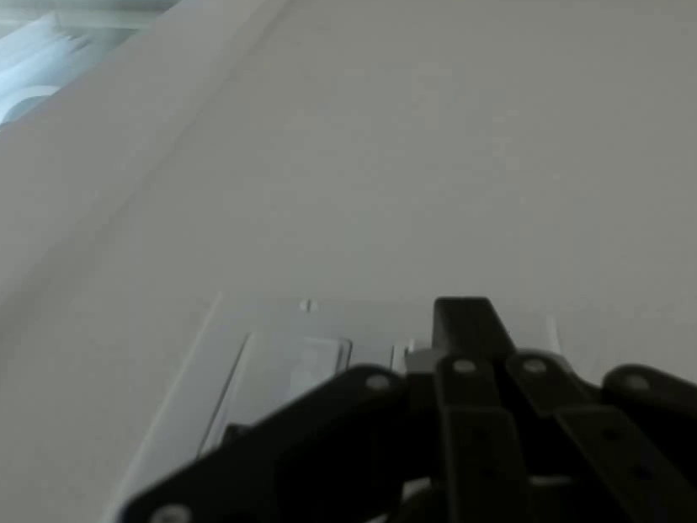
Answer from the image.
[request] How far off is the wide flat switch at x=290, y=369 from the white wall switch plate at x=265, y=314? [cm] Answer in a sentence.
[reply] The white wall switch plate at x=265, y=314 and the wide flat switch at x=290, y=369 sit about 2.9 cm from each other.
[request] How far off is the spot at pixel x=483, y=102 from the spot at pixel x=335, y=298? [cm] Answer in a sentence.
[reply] The spot at pixel x=335, y=298 and the spot at pixel x=483, y=102 sit about 20.4 cm from each other.
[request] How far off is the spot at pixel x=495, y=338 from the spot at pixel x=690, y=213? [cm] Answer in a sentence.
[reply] The spot at pixel x=690, y=213 and the spot at pixel x=495, y=338 sit about 17.0 cm from each other.
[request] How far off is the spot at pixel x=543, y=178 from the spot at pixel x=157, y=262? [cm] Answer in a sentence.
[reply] The spot at pixel x=157, y=262 and the spot at pixel x=543, y=178 sit about 17.7 cm from each other.
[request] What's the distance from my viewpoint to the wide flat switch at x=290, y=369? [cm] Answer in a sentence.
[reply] Along the camera's viewing axis, the wide flat switch at x=290, y=369 is 18.2 cm out.
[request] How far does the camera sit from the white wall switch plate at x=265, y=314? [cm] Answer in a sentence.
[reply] The white wall switch plate at x=265, y=314 is at a depth of 20.5 cm.
